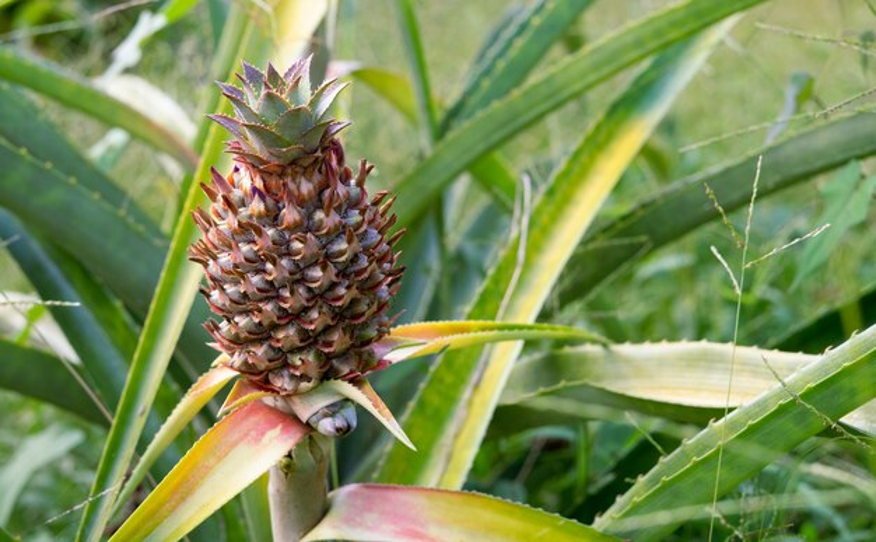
Which is at a greater distance from the camera, the green leaf at 533,276 or the pineapple crown at 279,115? Format: JSON
Answer:
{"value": "green leaf"}
I'm about to grab the pineapple crown at 279,115. How wide is it? (in m) Format: JSON
Answer:
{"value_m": 0.065}
What length does the pineapple have? (in m) Format: JSON
Answer:
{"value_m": 0.179}
Does the pineapple have a width larger than 0.3m? Format: JSON
Answer:
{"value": false}
